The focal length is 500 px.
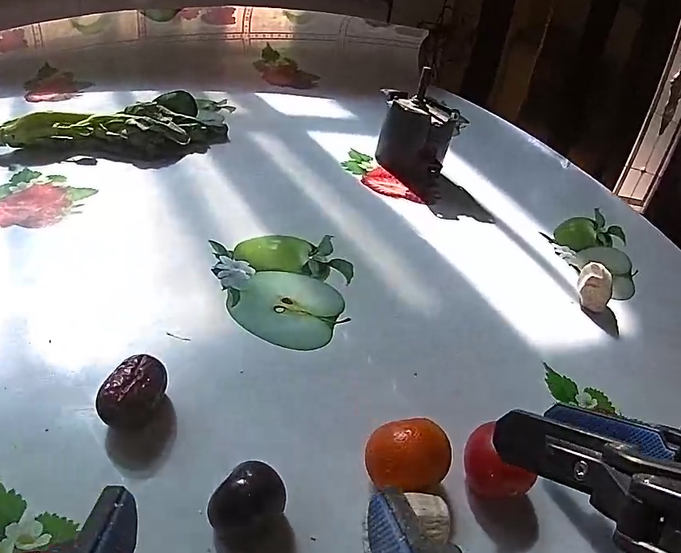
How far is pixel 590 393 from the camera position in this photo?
244 mm

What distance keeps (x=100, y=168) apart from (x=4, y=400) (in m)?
0.207

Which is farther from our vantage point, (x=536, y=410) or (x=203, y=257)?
(x=203, y=257)

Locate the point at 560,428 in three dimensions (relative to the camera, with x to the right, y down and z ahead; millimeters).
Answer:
(71, 44, 141)

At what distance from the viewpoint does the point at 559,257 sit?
36.1 centimetres

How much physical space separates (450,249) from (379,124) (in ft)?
0.740

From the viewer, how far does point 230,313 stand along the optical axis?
0.741 feet

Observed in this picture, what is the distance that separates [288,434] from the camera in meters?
0.181

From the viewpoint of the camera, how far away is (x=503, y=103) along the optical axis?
4.157ft

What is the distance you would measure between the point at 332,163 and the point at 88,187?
18.6cm

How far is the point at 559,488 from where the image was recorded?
190 mm

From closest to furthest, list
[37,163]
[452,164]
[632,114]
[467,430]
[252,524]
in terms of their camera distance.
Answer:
[252,524], [467,430], [37,163], [452,164], [632,114]

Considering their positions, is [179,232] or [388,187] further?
[388,187]

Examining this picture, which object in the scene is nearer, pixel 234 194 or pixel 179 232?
pixel 179 232

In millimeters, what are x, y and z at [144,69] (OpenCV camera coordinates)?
(-208, -244, 499)

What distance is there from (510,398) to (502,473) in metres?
0.066

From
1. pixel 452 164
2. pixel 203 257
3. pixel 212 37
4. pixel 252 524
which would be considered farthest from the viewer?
pixel 212 37

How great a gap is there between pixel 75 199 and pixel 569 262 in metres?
0.350

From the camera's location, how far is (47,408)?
161 mm

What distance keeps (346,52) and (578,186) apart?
1.099 feet

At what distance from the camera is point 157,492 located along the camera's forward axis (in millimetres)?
148

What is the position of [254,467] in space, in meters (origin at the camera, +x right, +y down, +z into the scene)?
(-0.026, 0.059, 0.143)

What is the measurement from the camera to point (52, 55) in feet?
1.504
